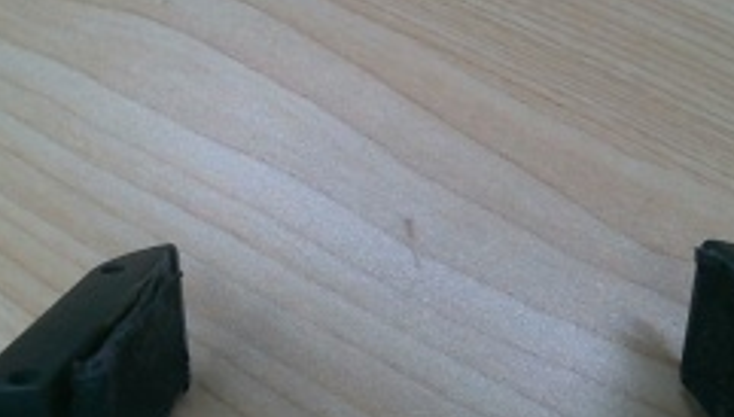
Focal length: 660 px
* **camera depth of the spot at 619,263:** 11.1cm
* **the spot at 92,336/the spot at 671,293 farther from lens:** The spot at 671,293
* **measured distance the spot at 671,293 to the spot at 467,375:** 3.8cm
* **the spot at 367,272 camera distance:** 11.1cm
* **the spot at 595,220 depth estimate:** 11.6cm
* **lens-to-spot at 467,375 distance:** 10.1cm
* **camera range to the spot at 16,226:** 11.7cm
